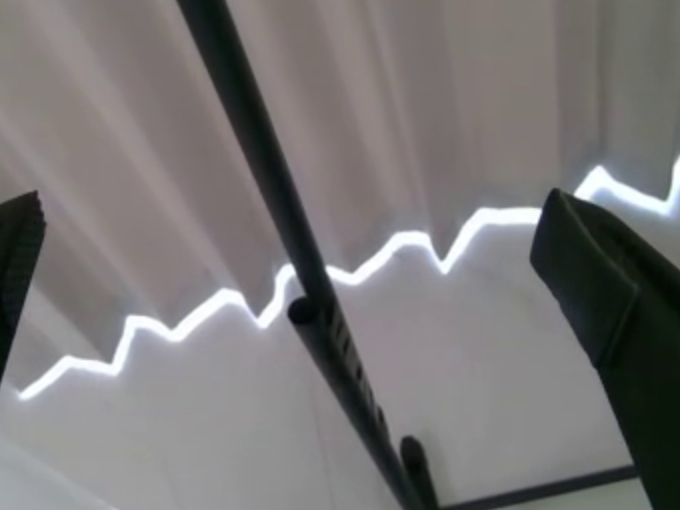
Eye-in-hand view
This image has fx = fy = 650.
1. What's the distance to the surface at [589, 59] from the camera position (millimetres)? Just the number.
1154
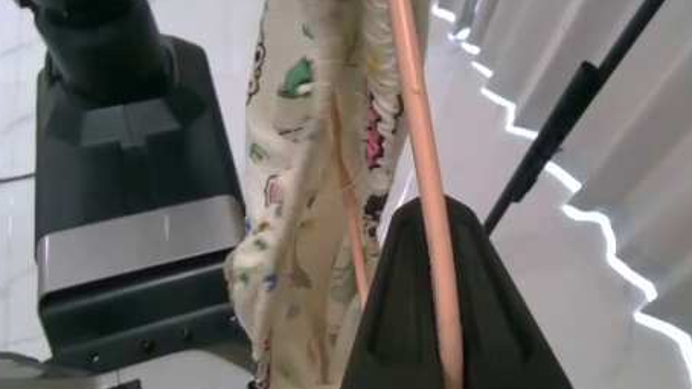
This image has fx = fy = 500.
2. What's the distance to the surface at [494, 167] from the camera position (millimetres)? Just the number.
1580
